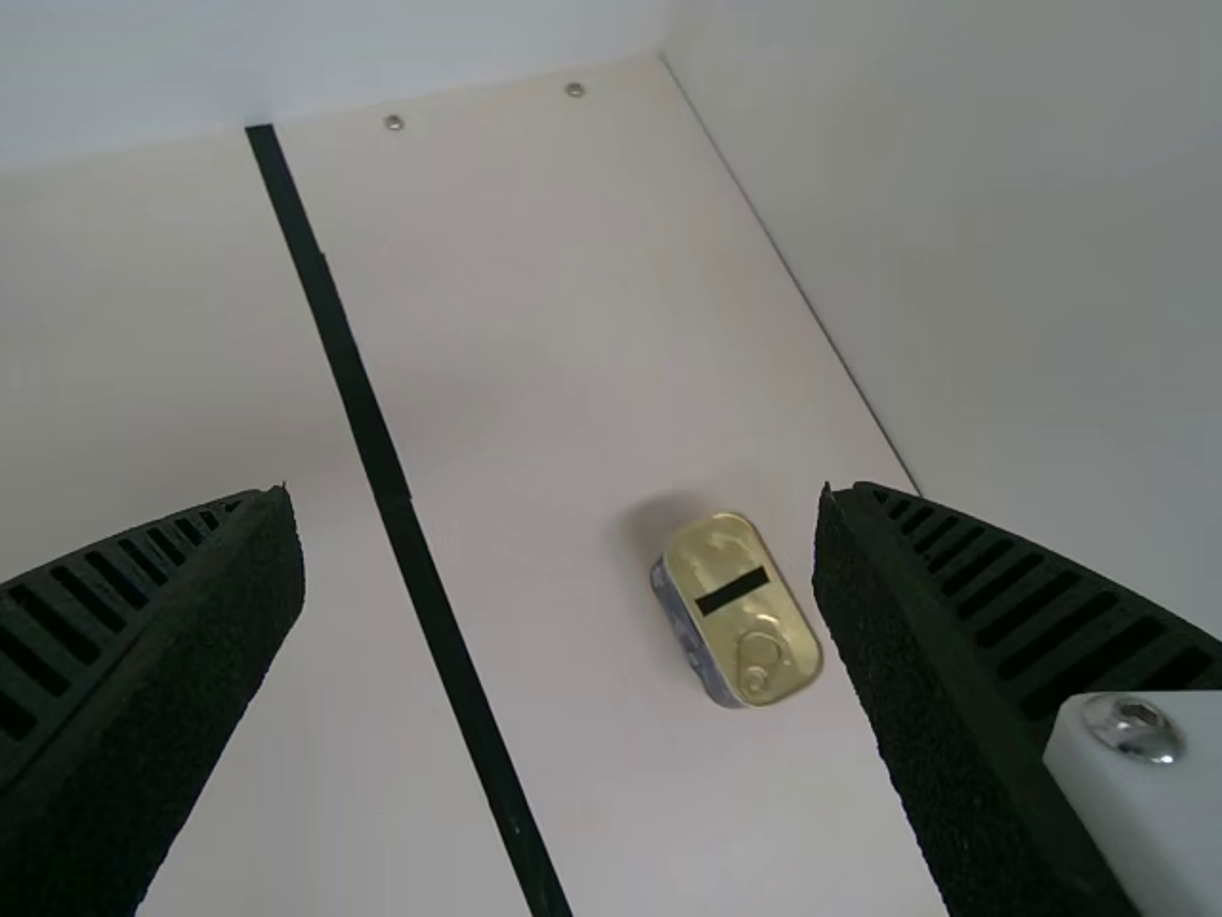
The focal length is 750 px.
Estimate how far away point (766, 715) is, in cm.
42.0
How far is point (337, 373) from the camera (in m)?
0.451
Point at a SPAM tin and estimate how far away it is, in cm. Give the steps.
Pixel: (736, 604)
Edges: (683, 525), (781, 700)
Span in pixels = √((781 - 683)² + (700 - 525)²) = 201 px
True span ≈ 10.1 cm
Distance from the camera = focal length · true span / span in pixels = 750 · 10.1 / 201 = 37.7 cm
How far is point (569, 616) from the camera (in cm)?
42.1
